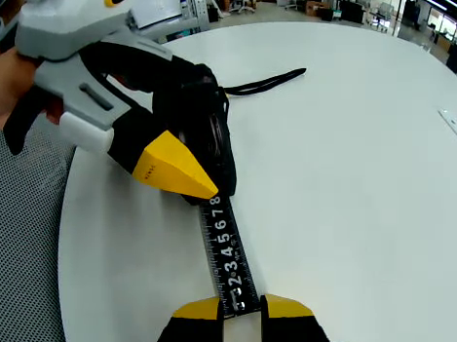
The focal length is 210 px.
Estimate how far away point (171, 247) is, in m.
0.147
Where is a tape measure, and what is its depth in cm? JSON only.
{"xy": [228, 265], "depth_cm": 12.2}
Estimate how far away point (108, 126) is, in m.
0.080
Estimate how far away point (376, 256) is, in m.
0.129
